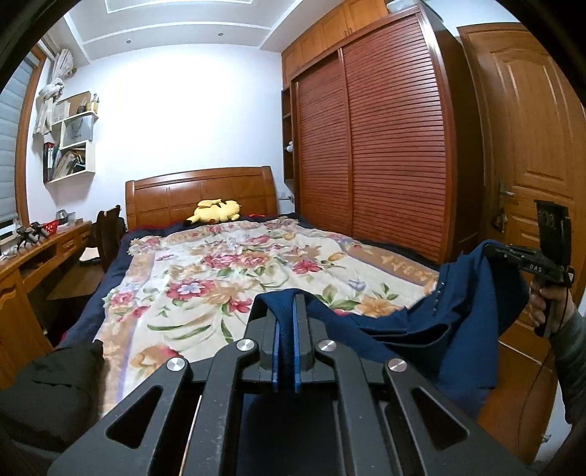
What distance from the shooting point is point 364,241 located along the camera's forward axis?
4.005 feet

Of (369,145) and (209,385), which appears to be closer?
(209,385)

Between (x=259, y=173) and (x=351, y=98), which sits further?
(x=259, y=173)

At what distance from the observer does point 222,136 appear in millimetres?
1866

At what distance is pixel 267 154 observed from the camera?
6.918 feet

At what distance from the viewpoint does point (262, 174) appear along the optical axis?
6.877ft

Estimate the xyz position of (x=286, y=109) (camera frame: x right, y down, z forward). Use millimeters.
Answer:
(0, -1377, 1989)

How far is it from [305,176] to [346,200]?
523mm

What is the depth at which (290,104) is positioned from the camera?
176.1 cm

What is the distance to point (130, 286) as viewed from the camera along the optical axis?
0.82 meters

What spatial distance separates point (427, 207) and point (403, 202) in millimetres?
148

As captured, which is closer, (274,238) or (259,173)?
(274,238)

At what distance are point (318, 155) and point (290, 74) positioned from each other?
0.99 meters

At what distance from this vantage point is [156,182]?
166.6 cm

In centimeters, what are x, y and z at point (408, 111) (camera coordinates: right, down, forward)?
(59.8, -66.3, 85.0)

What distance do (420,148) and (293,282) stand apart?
2.794ft

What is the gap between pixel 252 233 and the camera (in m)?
1.58
